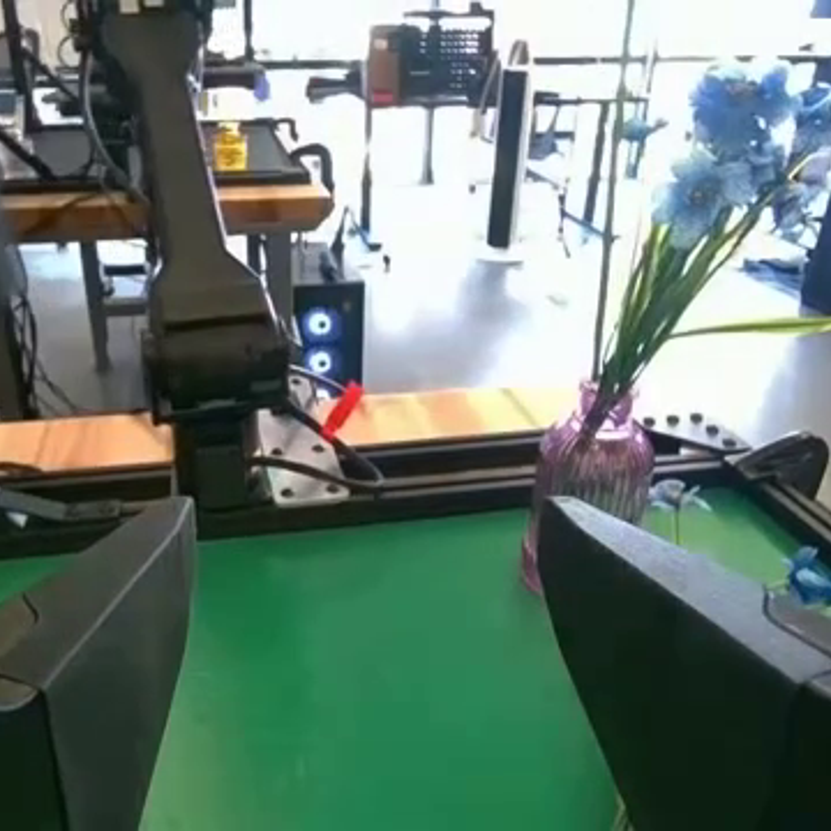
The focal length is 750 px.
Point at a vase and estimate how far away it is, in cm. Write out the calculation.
Position in the image: (592, 460)
Edges: (536, 482), (648, 502)
Apparent size = √((648 − 536)² + (502 − 482)²) = 114 px
True size ≈ 5.9 cm
Depth = focal length × true size ÷ apparent size = 750 × 5.9 ÷ 114 = 38.8 cm
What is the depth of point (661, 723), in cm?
7.9
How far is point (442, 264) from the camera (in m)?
3.719
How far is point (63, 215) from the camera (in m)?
1.359
